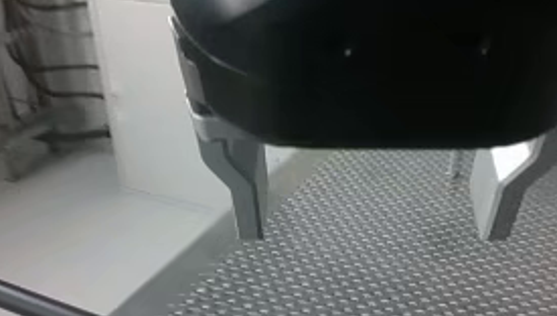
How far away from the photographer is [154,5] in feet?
5.917

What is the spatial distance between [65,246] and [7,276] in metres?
0.189

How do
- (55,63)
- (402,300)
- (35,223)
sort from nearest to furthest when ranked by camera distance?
(402,300) < (35,223) < (55,63)

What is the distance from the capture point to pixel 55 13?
85.96 inches

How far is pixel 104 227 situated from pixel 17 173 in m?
0.505

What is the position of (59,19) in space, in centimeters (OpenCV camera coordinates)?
(-73.6, -46.6, 219.3)

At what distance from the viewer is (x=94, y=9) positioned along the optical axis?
1901 millimetres

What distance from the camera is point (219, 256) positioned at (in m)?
0.739

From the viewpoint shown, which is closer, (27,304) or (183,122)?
(27,304)

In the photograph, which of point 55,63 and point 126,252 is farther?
point 55,63

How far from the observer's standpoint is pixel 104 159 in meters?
2.494

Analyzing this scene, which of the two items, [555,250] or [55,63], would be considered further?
[55,63]

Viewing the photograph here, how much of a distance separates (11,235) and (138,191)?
42.0 cm

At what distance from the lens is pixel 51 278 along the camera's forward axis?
1840 mm

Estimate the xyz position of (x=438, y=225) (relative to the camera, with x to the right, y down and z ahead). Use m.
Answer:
(0.208, 0.088, 0.785)

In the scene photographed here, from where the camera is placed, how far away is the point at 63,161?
249.0cm

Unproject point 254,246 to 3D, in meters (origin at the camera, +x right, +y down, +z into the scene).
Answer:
(-0.030, 0.108, 0.754)

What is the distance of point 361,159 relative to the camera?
95.5cm

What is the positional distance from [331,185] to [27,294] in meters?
0.414

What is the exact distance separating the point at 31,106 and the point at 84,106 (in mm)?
191

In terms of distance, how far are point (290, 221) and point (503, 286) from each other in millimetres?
278

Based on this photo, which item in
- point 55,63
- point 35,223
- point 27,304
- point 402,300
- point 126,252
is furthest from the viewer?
point 55,63

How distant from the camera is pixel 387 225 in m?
0.788
